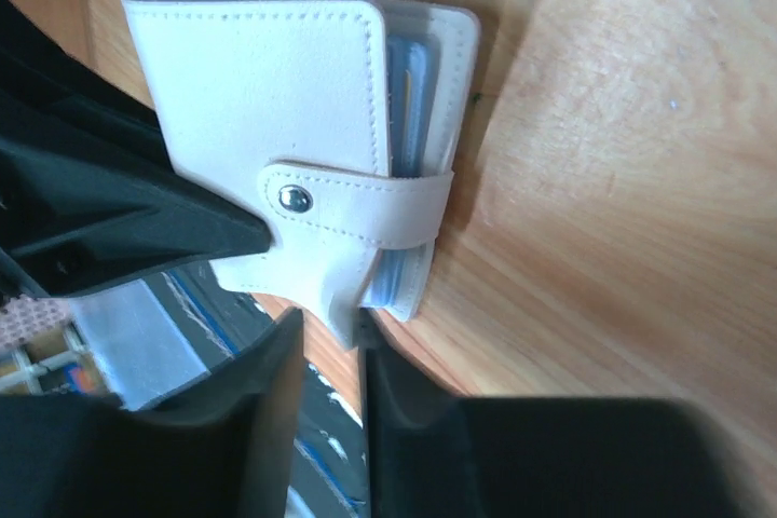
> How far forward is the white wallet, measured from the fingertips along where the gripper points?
0.7 inches
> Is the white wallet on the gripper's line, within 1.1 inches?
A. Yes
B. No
B
